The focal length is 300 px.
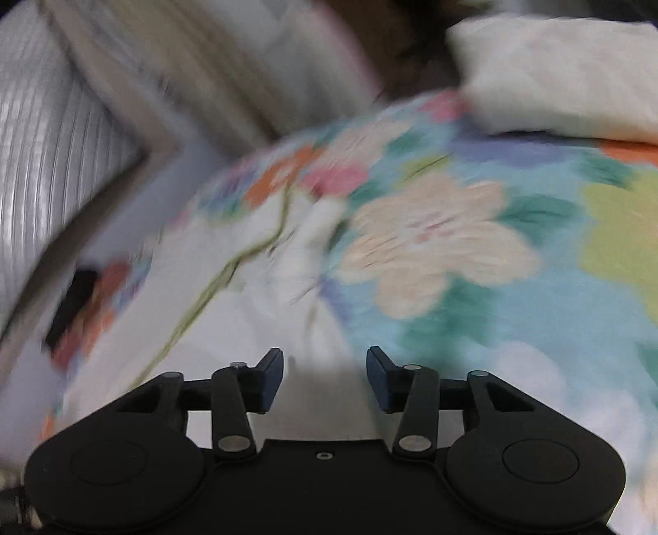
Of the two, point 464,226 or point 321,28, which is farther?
point 321,28

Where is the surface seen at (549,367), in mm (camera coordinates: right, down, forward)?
(106, 38, 110)

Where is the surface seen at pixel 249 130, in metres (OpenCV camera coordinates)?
(-0.285, -0.602, 1.041)

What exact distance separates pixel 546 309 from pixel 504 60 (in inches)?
9.38

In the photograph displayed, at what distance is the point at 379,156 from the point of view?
1.116 ft

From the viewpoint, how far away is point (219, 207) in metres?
0.576

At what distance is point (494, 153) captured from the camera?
230 millimetres

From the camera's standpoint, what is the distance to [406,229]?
8.97 inches

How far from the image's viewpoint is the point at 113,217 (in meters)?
0.980

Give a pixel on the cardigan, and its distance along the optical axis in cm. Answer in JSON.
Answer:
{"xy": [230, 312], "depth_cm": 27.7}

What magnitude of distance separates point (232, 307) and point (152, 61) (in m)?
1.223

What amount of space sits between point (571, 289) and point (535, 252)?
36 millimetres

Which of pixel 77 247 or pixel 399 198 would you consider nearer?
pixel 399 198

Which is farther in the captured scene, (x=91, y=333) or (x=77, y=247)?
(x=77, y=247)

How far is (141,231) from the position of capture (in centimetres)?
106.7

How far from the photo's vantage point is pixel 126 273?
769 millimetres

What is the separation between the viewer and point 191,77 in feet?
2.855

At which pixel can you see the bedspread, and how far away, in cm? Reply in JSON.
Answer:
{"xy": [472, 255], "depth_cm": 17.8}

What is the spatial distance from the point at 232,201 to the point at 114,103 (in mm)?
997
